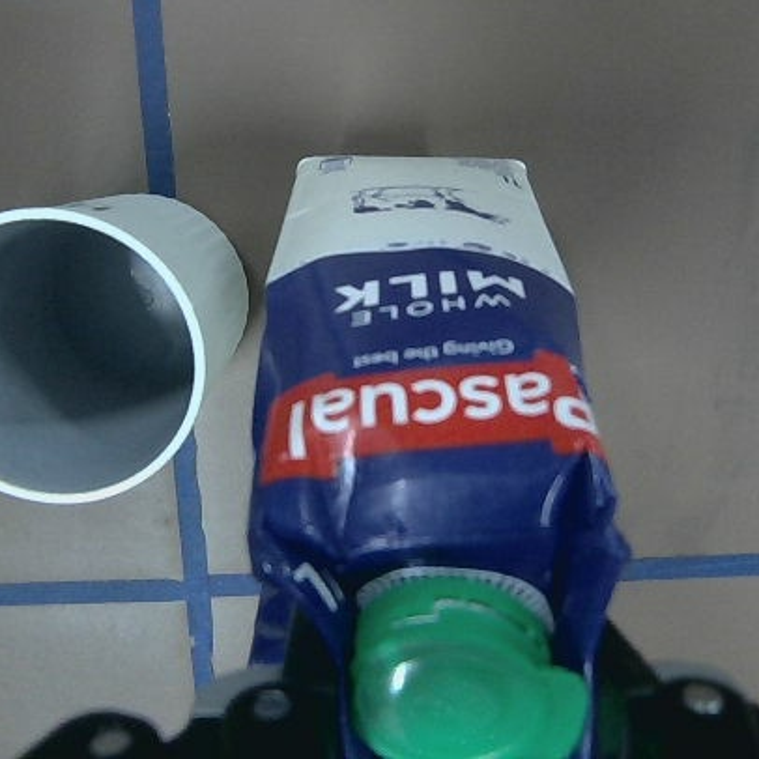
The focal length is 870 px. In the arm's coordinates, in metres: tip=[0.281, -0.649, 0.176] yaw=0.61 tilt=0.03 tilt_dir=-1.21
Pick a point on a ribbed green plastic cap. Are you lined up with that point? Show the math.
Ribbed green plastic cap: pixel (458, 679)
Going straight down, the gripper lands at: (441, 623)
Gap right in the image ~ 0.000 m
Gap up in the image ~ 0.012 m (measured parallel to the ground, though from here the point appears below the landing spot)
Image right, in the arm's axes = (cos(yaw), sin(yaw)) = (cos(0.61), sin(0.61)) = (0.820, 0.573)
Image up, in the arm's axes = (-sin(yaw), cos(yaw)) = (-0.573, 0.820)
Move = gap right * image right + gap up * image up = 0.000 * (0.820, 0.573) + 0.012 * (-0.573, 0.820) = (-0.007, 0.010) m
Target = tip + move = (0.281, -0.649) + (-0.007, 0.010) = (0.274, -0.639) m
Length of the move = sqrt((-0.007)**2 + 0.010**2) = 0.012 m
Lined up (within 0.02 m)? 0.012 < 0.02, so yes
